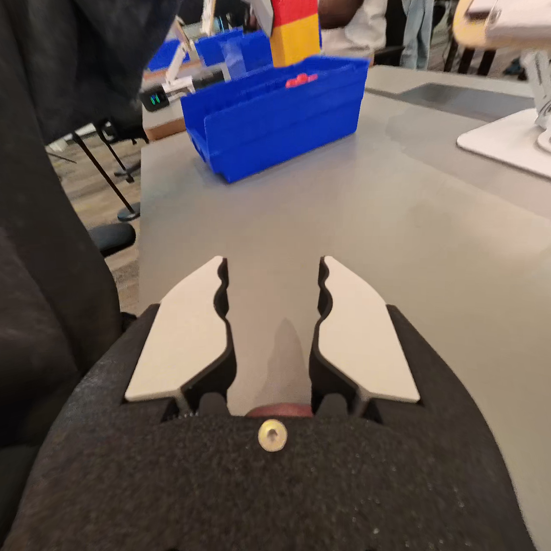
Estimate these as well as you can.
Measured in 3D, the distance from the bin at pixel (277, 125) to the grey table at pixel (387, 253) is 27.2 cm.
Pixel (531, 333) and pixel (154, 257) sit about 38.1 cm from each other.
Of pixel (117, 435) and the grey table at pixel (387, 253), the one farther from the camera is the grey table at pixel (387, 253).
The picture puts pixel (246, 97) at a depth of 49.1 cm.
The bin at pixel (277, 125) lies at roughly 36.5 cm from the camera.
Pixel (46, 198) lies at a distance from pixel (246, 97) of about 43.8 cm.
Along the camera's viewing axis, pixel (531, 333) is 16.9 cm out.
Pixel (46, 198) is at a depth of 21.9 cm.
